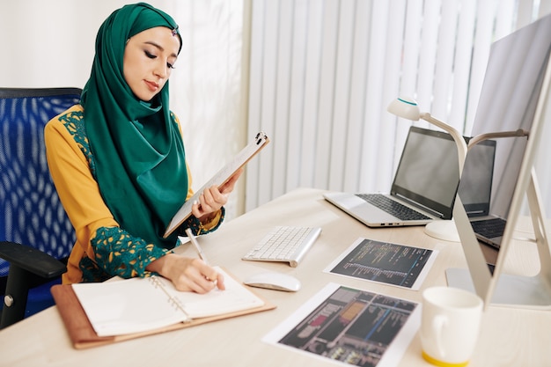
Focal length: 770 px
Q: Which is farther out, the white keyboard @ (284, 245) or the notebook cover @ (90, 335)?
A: white keyboard
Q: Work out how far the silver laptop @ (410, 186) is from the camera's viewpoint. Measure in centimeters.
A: 189.1
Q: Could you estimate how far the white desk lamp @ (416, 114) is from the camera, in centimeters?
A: 164.1
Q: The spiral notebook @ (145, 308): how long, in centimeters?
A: 33.6
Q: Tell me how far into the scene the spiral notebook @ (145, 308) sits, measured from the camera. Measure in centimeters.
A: 121.2
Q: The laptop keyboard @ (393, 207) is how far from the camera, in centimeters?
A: 180.6
